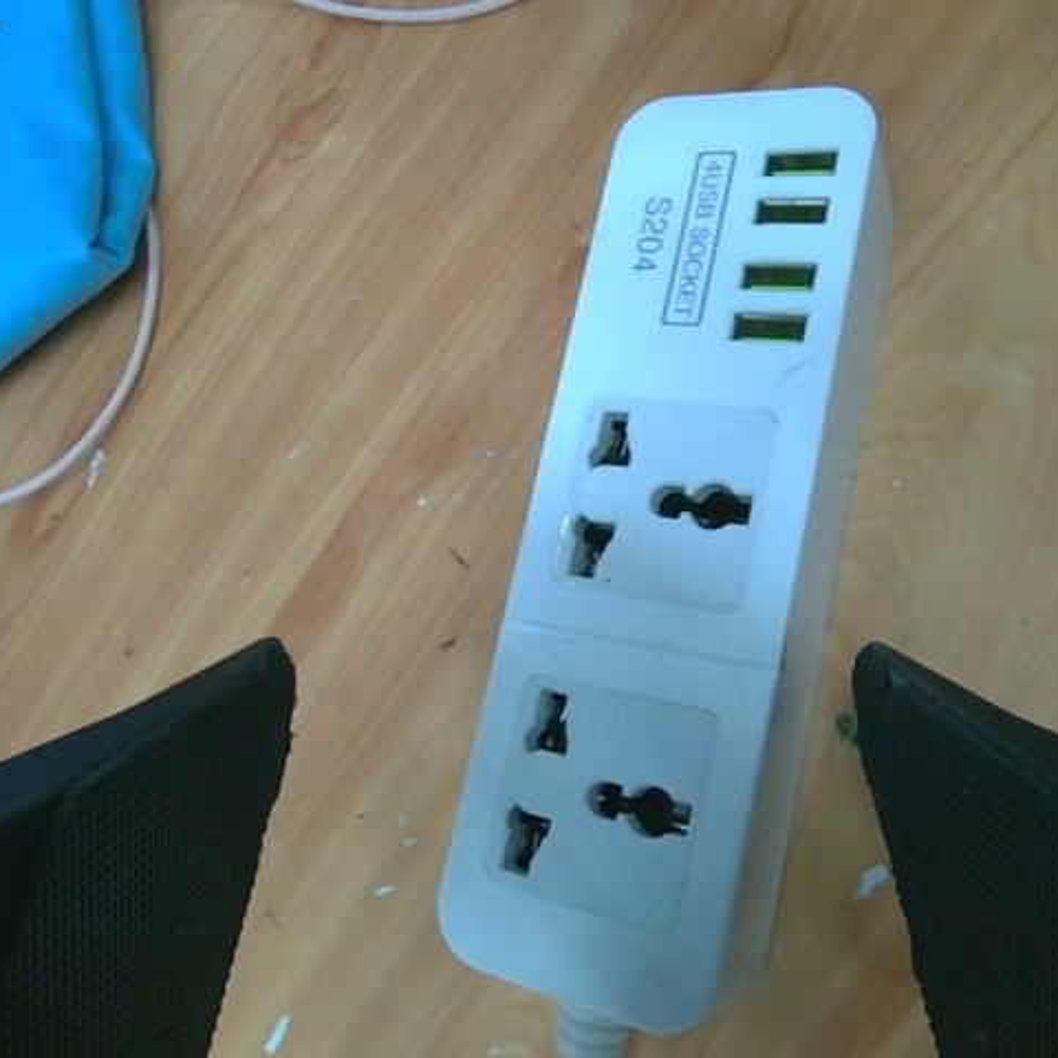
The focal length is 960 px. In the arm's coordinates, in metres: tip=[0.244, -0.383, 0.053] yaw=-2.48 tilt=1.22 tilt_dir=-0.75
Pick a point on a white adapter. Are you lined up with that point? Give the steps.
White adapter: pixel (651, 688)
Going straight down, the gripper lands at: (590, 666)
Offset right in the image ≈ 0.011 m
Offset up in the image ≈ -0.004 m
Image right, in the arm's axes = (cos(yaw), sin(yaw)) = (cos(-2.48), sin(-2.48)) = (-0.789, -0.614)
Image up, in the arm's axes = (-sin(yaw), cos(yaw)) = (0.614, -0.789)
Move = offset right × image right + offset up × image up = 0.011 × (-0.789, -0.614) + (-0.004) × (0.614, -0.789) = (-0.011, -0.004) m
Goal = tip + move = (0.244, -0.383) + (-0.011, -0.004) = (0.233, -0.387) m
Length of the move = √((-0.011)² + (-0.004)²) = 0.012 m
Lined up (within 0.02 m)? 0.012 < 0.02, so yes
